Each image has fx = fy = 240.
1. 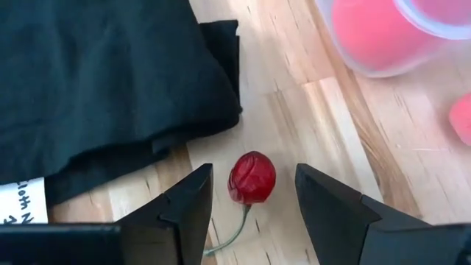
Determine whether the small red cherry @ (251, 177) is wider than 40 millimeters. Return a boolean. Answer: false
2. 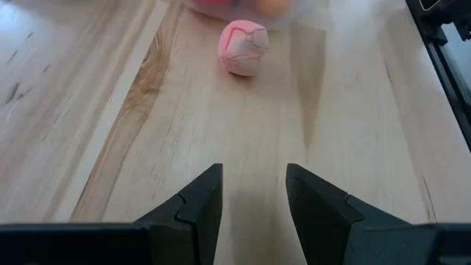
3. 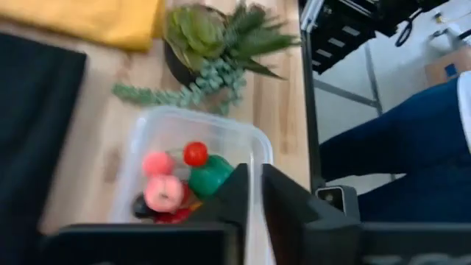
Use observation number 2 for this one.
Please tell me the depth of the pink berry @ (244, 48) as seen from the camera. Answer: 134 millimeters
